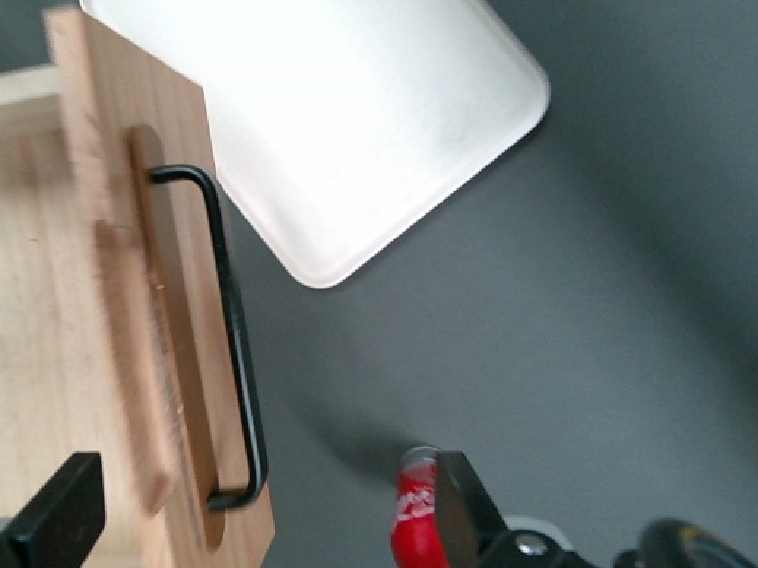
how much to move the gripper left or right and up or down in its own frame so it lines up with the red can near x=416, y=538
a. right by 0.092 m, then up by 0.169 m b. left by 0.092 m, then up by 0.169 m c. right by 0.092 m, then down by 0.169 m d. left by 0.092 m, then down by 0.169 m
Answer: c. right by 0.092 m, then down by 0.169 m
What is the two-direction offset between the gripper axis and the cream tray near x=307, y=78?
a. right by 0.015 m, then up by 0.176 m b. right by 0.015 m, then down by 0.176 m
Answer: a. right by 0.015 m, then up by 0.176 m
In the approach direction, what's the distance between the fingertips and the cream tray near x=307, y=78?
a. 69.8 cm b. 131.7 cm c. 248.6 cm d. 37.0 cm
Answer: d. 37.0 cm
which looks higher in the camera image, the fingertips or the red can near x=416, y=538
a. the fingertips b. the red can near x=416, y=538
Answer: a. the fingertips
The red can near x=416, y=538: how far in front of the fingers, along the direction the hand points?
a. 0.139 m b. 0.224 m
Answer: b. 0.224 m
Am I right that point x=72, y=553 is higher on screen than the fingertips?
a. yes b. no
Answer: b. no
